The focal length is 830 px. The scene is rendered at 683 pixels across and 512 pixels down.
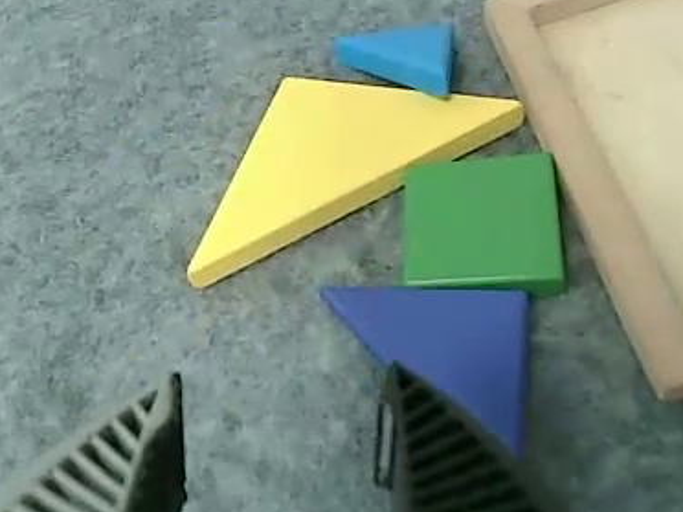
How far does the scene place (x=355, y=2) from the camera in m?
0.237

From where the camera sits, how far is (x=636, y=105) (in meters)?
0.198

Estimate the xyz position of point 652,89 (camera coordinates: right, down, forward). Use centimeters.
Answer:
(7.1, -3.8, 19.9)

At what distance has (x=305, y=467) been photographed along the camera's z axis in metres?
0.174

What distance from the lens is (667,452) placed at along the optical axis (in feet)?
0.529

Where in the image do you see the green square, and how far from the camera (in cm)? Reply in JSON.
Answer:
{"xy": [483, 219], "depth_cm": 18.7}

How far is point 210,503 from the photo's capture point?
17.4 cm

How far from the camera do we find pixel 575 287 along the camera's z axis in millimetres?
181

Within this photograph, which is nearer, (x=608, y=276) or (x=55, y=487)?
(x=55, y=487)

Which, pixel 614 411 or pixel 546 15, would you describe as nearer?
pixel 614 411

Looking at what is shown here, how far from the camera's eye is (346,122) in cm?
21.2

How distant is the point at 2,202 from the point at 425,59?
0.124 m

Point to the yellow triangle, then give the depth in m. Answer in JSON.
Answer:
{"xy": [331, 155], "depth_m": 0.208}

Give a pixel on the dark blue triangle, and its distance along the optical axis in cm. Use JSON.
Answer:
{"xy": [450, 351], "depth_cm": 16.9}

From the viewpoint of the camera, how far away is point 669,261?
0.177 metres

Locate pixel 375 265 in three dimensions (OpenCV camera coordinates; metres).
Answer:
(0.008, 0.002, 0.193)

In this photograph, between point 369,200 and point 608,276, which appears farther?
point 369,200

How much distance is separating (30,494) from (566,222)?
0.133 metres

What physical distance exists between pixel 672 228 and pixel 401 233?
57mm

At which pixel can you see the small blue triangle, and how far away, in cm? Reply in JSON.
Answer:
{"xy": [401, 54], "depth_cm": 21.5}

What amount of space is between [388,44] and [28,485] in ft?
0.511
